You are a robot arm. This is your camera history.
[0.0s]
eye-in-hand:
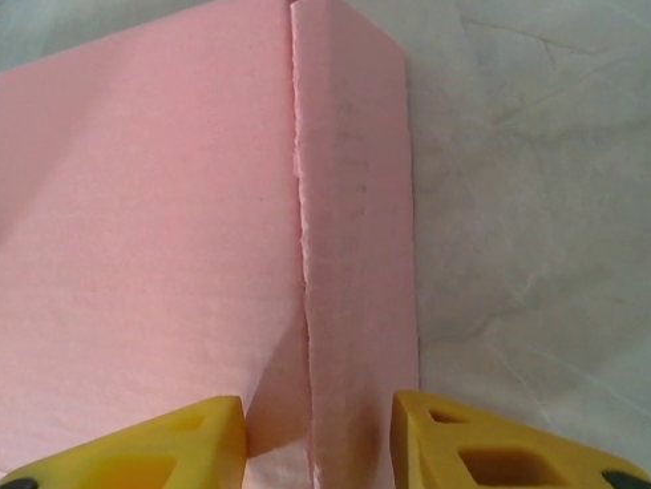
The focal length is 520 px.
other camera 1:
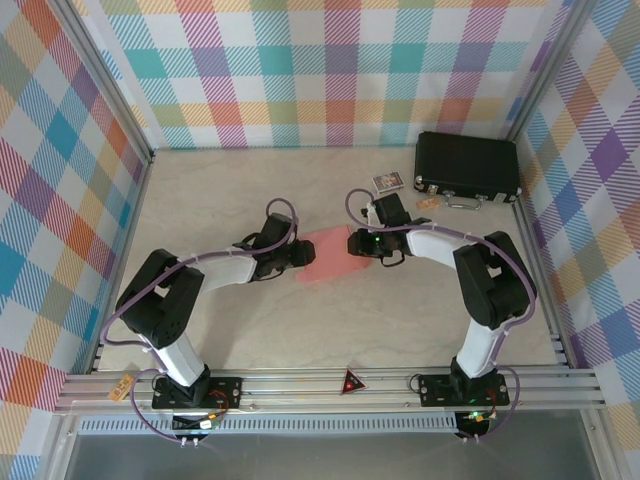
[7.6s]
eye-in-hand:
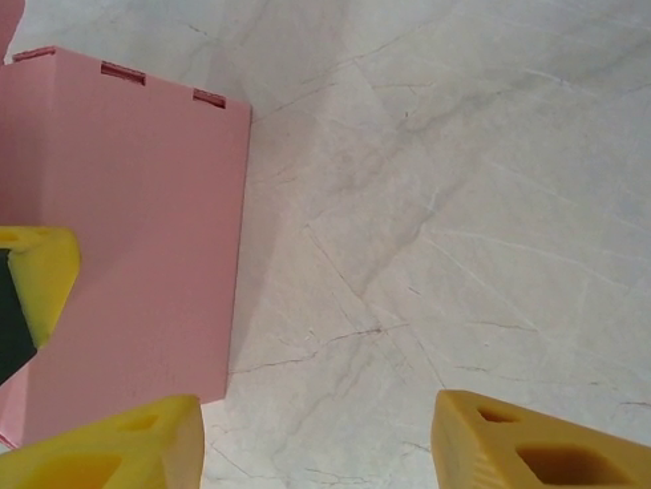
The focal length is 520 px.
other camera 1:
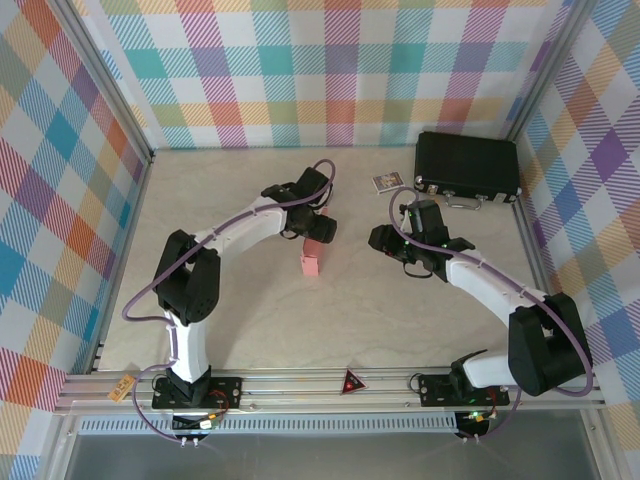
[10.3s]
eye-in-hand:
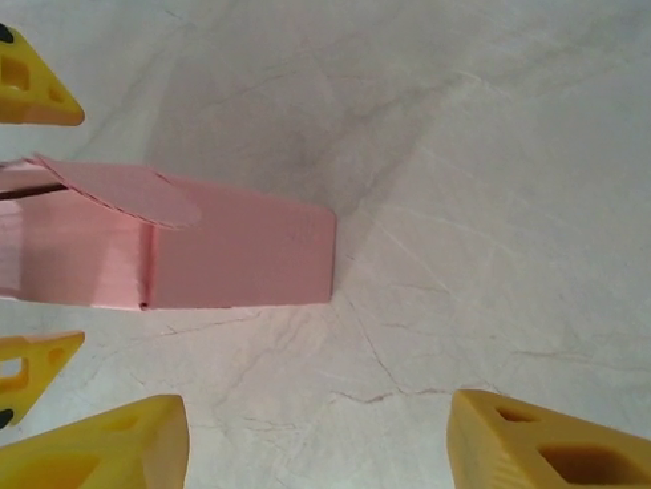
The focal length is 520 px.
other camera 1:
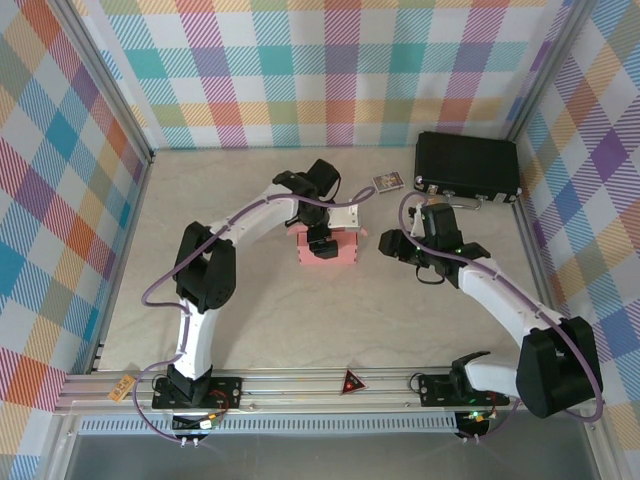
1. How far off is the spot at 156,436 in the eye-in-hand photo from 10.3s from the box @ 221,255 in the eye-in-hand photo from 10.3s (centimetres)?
It's about 10.1 cm.
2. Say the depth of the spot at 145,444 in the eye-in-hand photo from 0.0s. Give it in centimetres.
The spot at 145,444 in the eye-in-hand photo from 0.0s sits about 7.3 cm away.
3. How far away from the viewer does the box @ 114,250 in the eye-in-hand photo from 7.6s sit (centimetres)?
Somewhere near 20.9 cm.
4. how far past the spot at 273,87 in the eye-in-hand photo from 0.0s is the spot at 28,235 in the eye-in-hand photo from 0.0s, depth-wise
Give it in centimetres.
Around 3.4 cm, I think.
